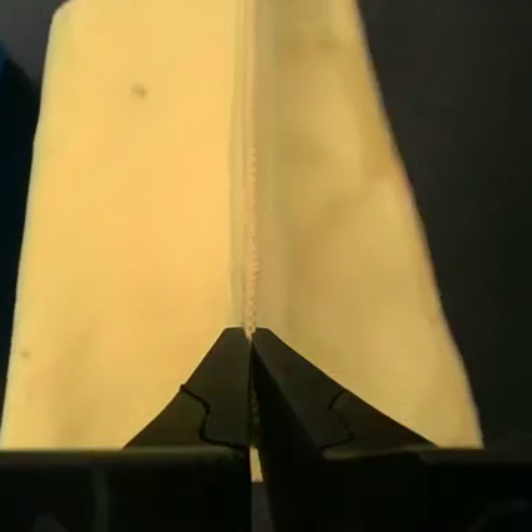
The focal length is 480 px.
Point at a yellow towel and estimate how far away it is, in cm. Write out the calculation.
Pixel: (222, 216)
Edges: (25, 224), (418, 224)
Size in pixels = 418 - 25 = 393 px
True size ≈ 19.5 cm
Depth = focal length × true size / size in pixels = 480 × 19.5 / 393 = 23.8 cm
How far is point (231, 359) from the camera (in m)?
0.09
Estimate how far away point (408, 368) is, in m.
0.18
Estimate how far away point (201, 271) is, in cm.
21.9
